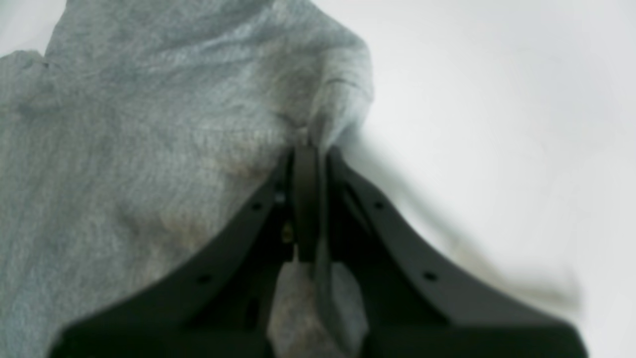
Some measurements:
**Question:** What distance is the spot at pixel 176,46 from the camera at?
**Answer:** 14.2 cm

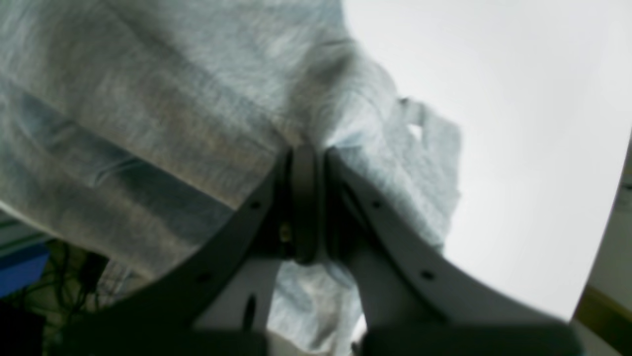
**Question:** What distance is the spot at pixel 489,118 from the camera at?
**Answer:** 21.0 cm

